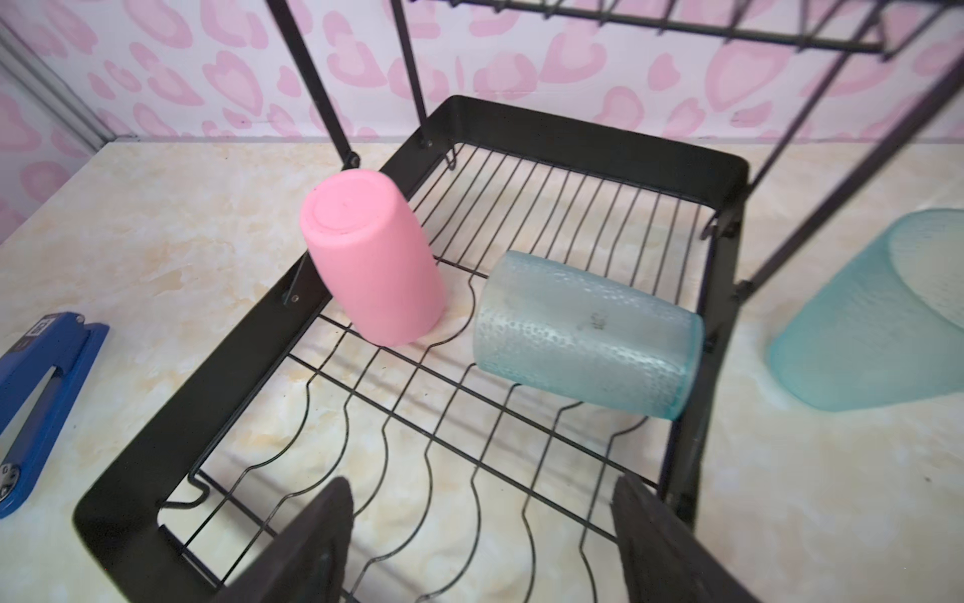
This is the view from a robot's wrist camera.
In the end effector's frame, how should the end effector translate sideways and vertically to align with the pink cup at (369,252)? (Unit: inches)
2.3 inches left / 1.0 inches up
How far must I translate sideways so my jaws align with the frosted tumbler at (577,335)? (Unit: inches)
2.1 inches right
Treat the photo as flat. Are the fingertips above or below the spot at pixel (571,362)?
below
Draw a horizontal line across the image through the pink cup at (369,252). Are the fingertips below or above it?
below
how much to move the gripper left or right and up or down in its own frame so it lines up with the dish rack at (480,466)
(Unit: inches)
0.1 inches right / 4.3 inches down
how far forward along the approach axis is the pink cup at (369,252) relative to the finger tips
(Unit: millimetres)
121 millimetres
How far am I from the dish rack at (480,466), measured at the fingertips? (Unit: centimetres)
14.5 centimetres
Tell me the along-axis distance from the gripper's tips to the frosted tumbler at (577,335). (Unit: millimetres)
89 millimetres
